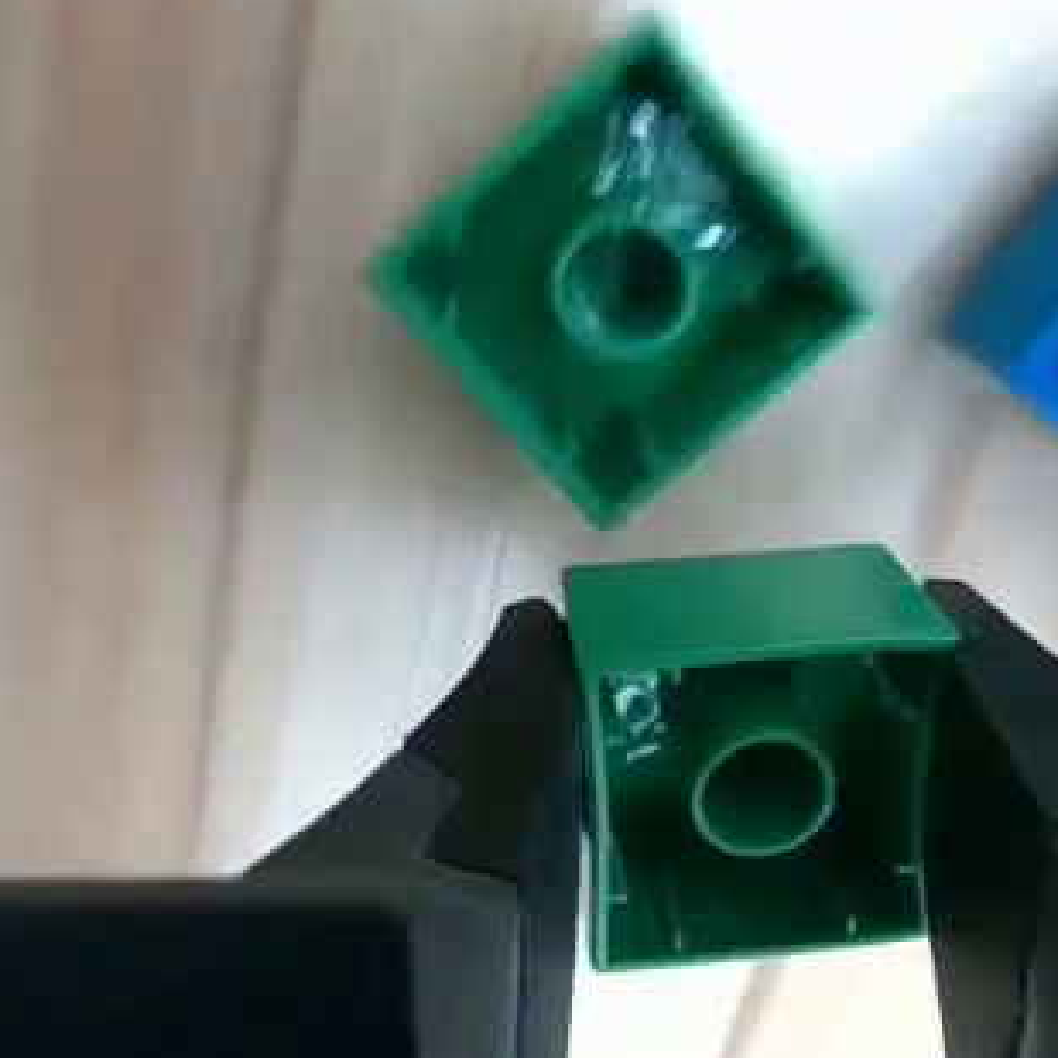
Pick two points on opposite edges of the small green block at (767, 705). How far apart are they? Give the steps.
True size: about 3.3 cm
Endpoints: (756, 556), (785, 949)
Size in the image = sqrt((785 - 756)^2 + (949 - 556)^2) = 394 px
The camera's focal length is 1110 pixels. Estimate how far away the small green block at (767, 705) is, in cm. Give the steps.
Distance = focal length * true size / size in the image = 1110 * 3.3 / 394 = 9.3 cm
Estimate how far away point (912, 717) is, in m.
0.08
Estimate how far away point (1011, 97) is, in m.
0.11
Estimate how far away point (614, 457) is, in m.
0.10
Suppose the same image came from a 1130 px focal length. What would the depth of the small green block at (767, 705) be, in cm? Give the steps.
Distance = focal length * true size / size in the image = 1130 * 3.3 / 394 = 9.5 cm
